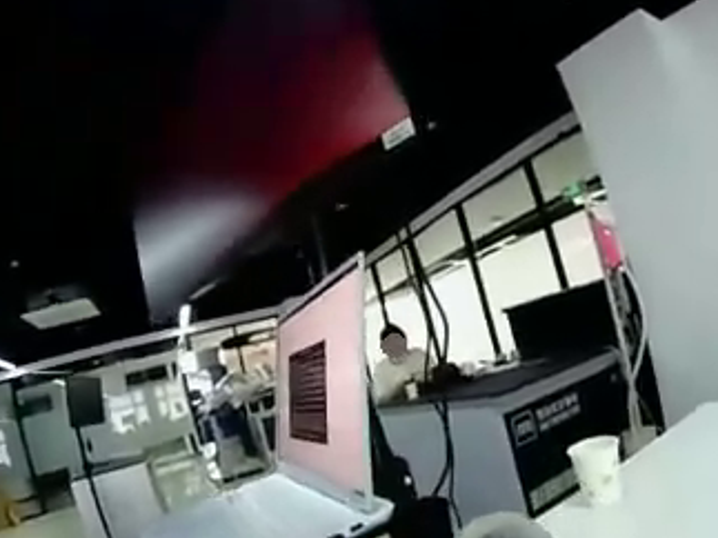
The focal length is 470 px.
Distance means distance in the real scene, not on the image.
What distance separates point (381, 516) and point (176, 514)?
364mm

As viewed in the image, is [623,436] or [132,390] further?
[132,390]

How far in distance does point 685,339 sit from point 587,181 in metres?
1.627

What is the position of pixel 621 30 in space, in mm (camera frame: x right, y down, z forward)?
(1429, -1482, 2187)

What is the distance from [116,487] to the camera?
2.937m

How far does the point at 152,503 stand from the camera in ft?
9.981

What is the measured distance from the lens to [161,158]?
698 millimetres

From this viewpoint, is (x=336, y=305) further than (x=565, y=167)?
No

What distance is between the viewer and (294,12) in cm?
43.8

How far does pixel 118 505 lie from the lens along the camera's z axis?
290.6 cm

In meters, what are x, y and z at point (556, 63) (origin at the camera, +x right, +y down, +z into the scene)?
(1.226, -1.415, 2.706)

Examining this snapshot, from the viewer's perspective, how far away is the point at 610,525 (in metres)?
0.437

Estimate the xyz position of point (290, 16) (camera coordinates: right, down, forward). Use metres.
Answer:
(-0.082, -0.268, 0.444)

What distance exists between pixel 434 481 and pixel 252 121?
247.5cm

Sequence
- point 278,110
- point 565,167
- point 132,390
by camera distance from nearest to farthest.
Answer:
point 278,110 < point 565,167 < point 132,390

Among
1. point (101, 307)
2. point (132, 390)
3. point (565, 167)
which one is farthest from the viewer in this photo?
point (132, 390)

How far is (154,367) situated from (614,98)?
20.697 ft

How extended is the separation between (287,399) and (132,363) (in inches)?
251.58

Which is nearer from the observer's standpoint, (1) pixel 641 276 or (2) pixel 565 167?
(1) pixel 641 276

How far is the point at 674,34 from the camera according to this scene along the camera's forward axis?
6.619ft

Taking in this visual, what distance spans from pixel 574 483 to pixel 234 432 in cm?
485.3

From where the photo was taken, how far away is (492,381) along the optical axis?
7.849 feet

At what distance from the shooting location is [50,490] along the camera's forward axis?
523.8 cm
